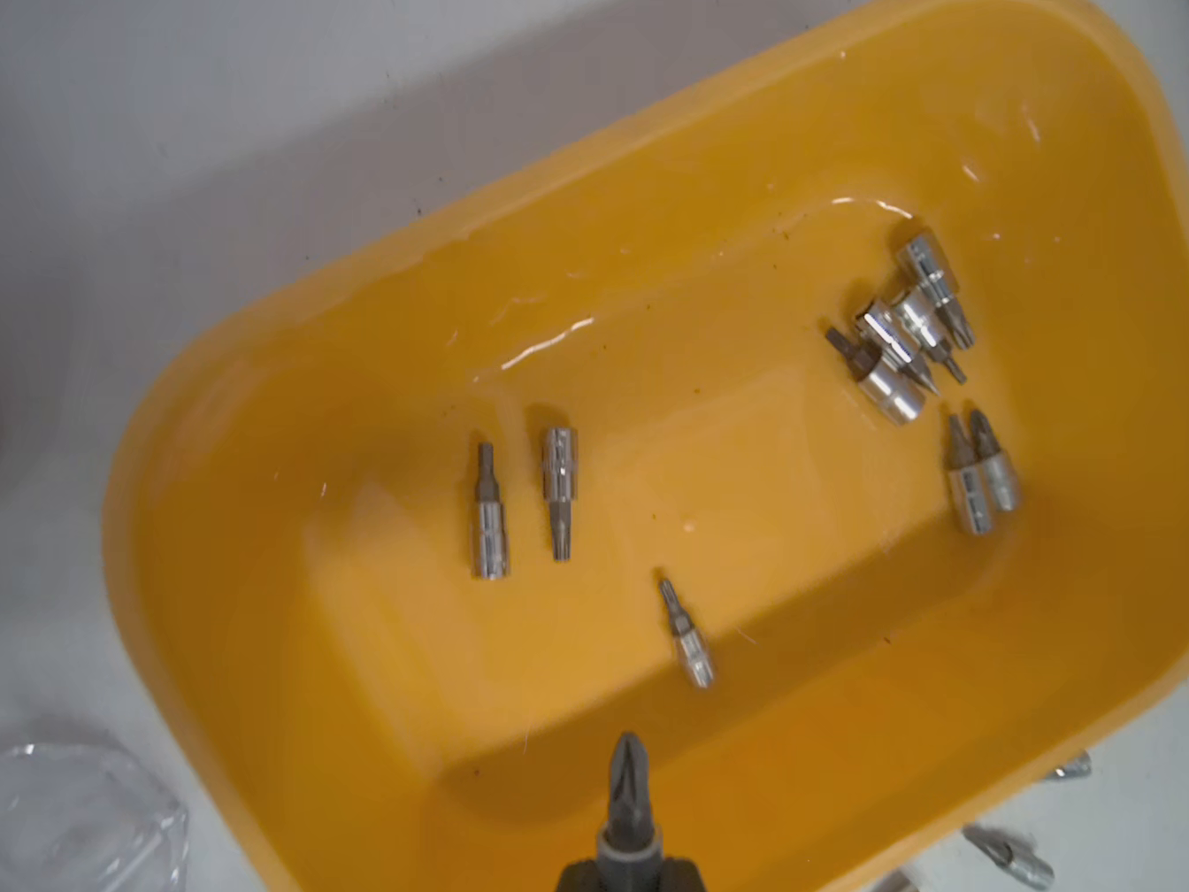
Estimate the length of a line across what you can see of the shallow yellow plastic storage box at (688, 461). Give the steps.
Actual size ≈ 17.0 cm
Opposite edges: (542, 163), (888, 868)
Apparent size = √((888 − 542)² + (868 − 163)²) = 785 px
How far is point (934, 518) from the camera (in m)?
0.208
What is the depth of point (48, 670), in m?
0.173
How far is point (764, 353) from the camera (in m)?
0.195
